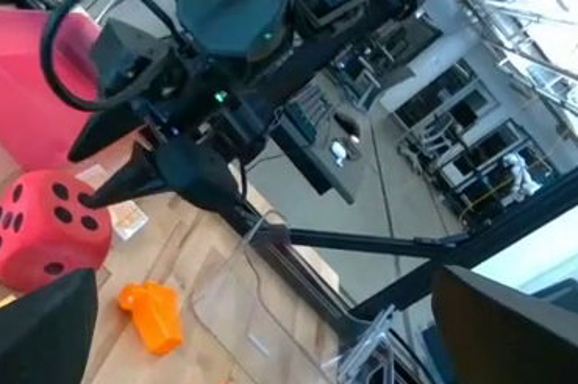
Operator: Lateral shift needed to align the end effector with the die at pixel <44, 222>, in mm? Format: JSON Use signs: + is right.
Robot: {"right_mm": -151}
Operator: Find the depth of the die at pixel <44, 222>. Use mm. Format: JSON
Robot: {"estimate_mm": 397}
